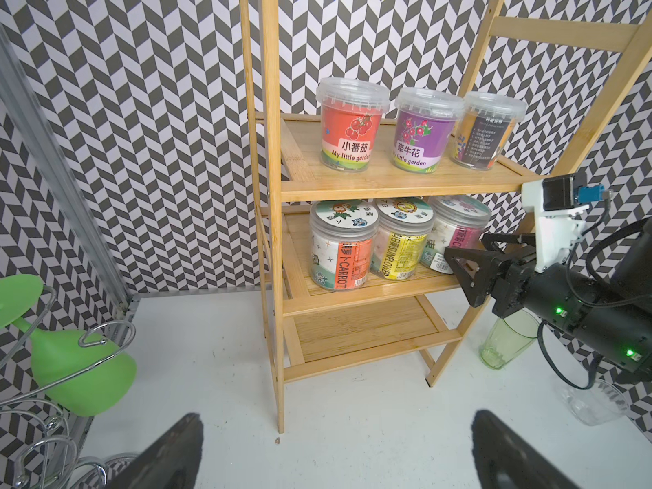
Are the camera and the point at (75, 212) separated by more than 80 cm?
no

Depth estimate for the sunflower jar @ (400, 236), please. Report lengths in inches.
13 in

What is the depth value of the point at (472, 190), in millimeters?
287 mm

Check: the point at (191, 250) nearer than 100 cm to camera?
yes

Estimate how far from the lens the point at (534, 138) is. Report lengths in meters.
0.71 m

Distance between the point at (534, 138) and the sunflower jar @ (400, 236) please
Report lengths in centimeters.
62 cm

